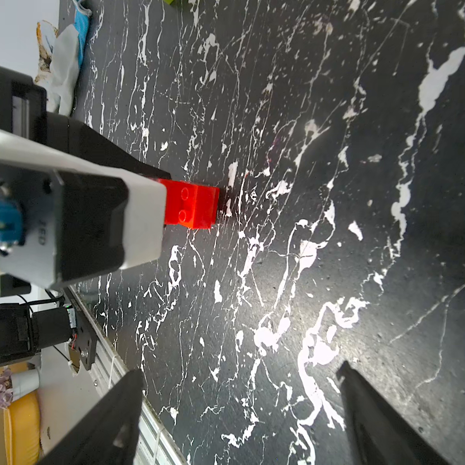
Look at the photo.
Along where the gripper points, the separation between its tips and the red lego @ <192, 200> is 5.0 inches.
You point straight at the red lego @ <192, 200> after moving 1.6 inches left and 0.8 inches up.
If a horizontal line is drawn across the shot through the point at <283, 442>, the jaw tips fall above it.
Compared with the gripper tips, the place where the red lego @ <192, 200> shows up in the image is higher.
